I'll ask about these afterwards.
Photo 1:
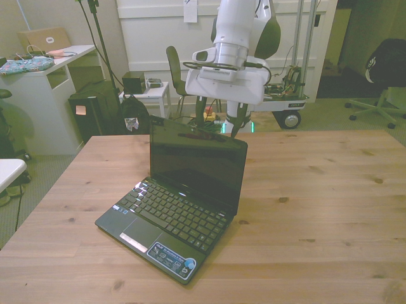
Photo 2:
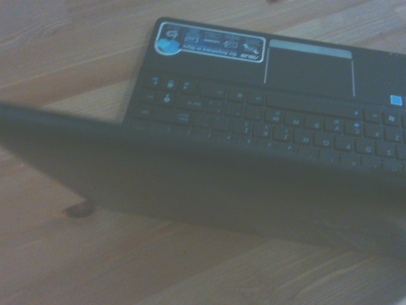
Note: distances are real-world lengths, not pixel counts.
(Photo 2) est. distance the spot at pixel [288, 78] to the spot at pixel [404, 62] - 12.0 cm
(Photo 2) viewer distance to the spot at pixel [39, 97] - 36.5 cm
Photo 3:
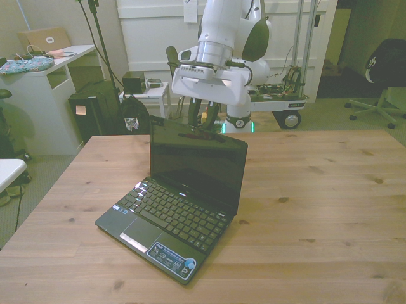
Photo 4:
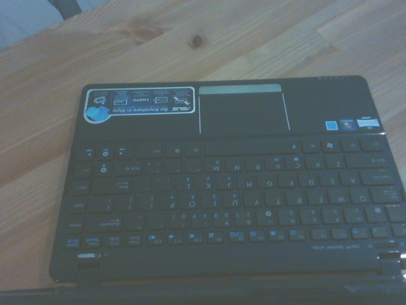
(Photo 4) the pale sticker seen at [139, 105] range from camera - 37.3 cm
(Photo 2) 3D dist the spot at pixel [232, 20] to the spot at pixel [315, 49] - 10.0 cm
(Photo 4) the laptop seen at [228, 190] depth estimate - 32.8 cm
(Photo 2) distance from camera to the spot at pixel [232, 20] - 42.5 cm
